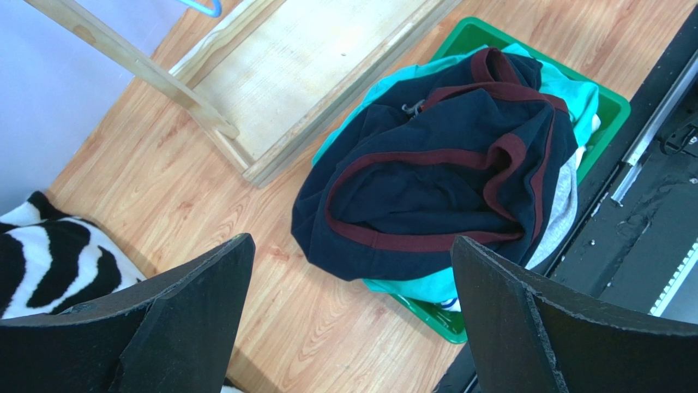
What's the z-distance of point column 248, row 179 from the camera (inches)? I'd say 20.9 inches.
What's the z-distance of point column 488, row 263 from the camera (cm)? 11.0 centimetres.
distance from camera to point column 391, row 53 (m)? It's roughly 0.544 metres from the lens.
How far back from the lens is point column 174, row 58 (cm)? Maybe 62.8 centimetres.
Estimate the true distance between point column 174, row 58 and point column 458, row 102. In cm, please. Looks like 53.6 centimetres.
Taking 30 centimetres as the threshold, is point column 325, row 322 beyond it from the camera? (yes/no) Yes.
